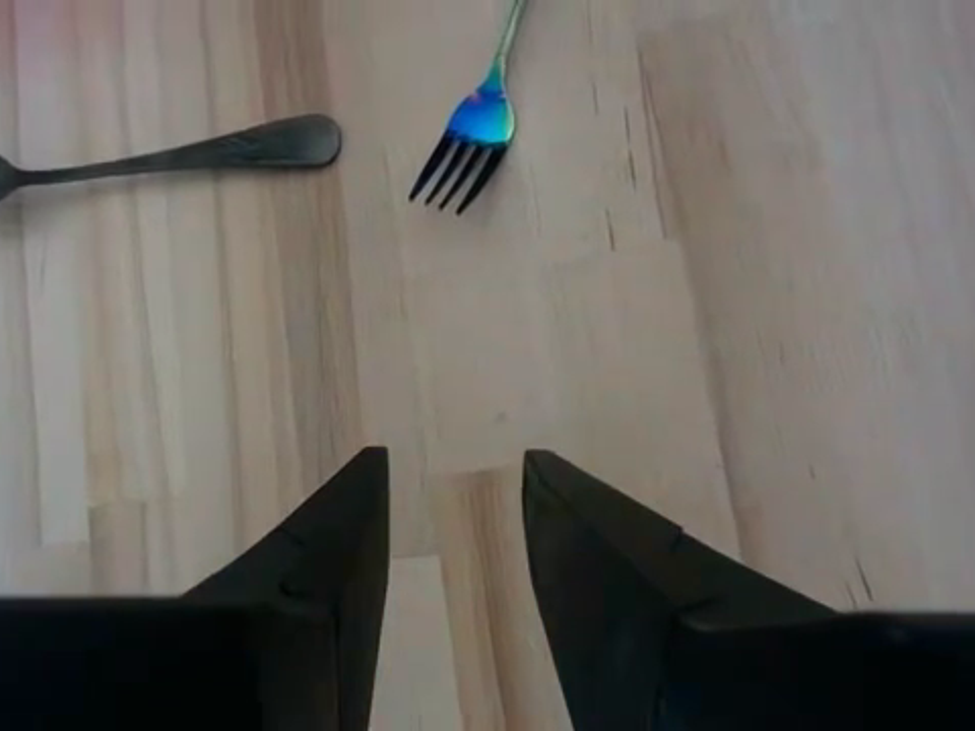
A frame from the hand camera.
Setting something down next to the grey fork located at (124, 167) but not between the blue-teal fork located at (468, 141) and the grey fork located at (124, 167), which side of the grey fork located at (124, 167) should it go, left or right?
left
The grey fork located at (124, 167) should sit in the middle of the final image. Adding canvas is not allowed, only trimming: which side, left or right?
right
